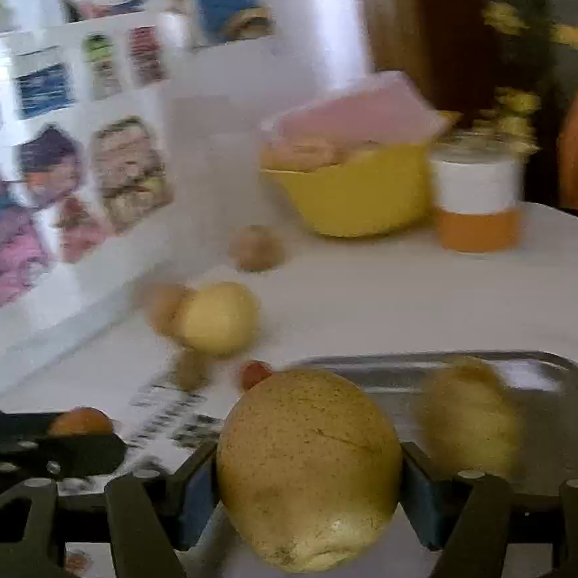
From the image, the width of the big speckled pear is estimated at 1.8 inches.
